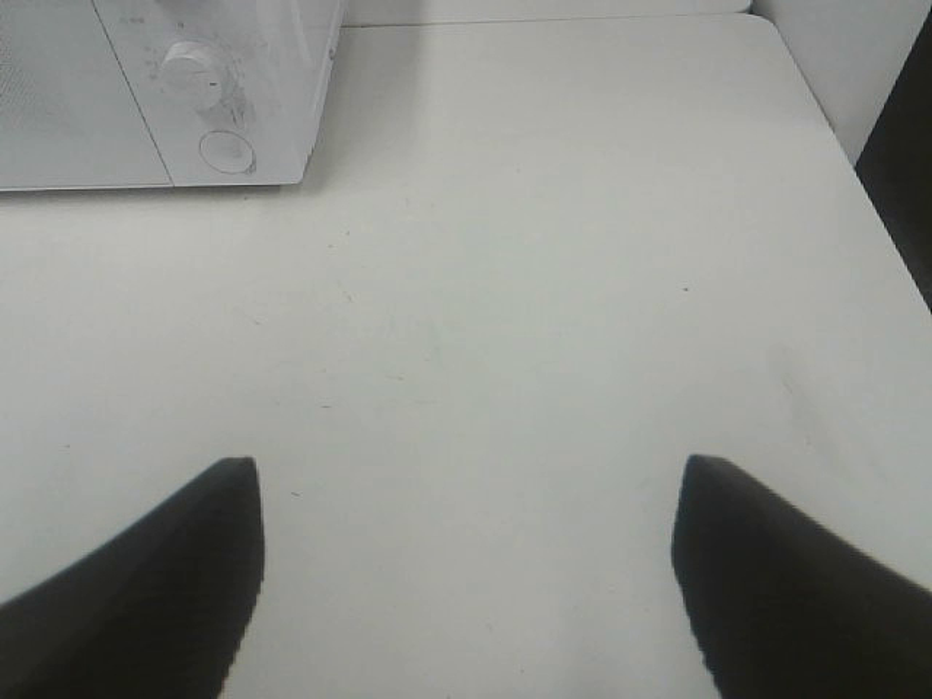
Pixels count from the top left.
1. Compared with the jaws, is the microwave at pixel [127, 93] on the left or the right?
Left.
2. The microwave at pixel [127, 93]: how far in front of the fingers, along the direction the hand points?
~38.8 cm.
